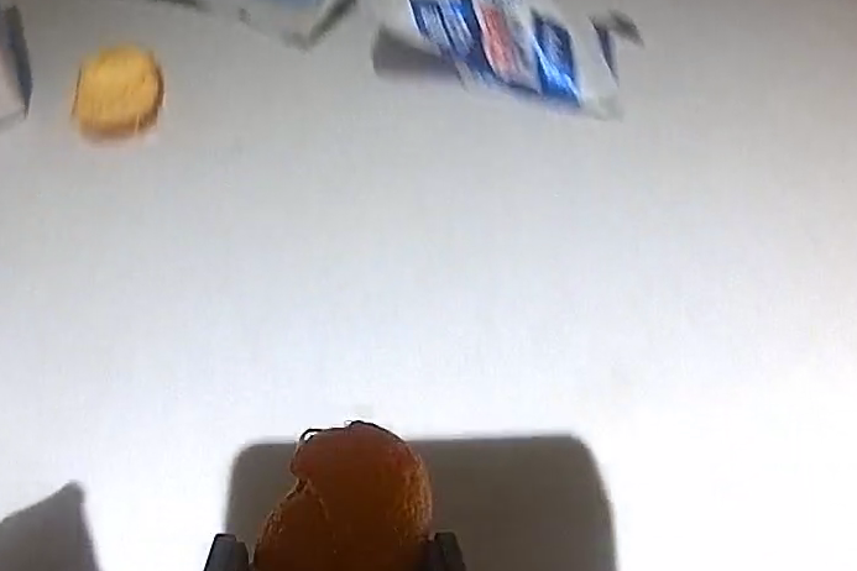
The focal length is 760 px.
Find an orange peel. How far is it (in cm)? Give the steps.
Pixel: (341, 555)
Endpoints: (261, 532), (419, 563)
Apparent size = sqrt((419 - 261)^2 + (563 - 532)^2) = 161 px
True size ≈ 2.5 cm
Distance = focal length * true size / apparent size = 760 * 2.5 / 161 = 11.8 cm
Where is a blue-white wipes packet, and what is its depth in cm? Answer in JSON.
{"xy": [500, 36], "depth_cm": 26.9}
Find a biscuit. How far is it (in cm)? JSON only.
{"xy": [116, 92], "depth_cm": 30.4}
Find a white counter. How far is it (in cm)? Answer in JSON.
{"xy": [580, 296], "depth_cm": 21.8}
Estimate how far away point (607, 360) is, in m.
0.205
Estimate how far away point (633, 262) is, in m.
0.222
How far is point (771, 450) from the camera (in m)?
0.181
